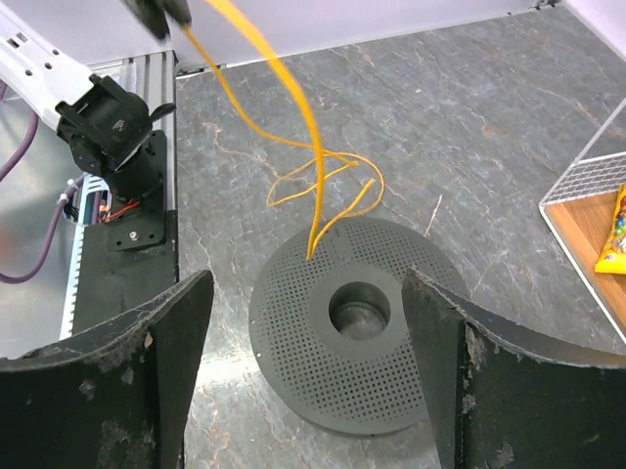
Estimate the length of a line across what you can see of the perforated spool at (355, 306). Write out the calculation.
Real size ≈ 19.9 cm
Endpoints: (314, 424), (385, 221)
Apparent size = sqrt((385 - 314)^2 + (424 - 221)^2) = 215 px
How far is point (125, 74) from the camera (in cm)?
65.3
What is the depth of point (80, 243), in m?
0.473
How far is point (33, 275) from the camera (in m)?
0.447
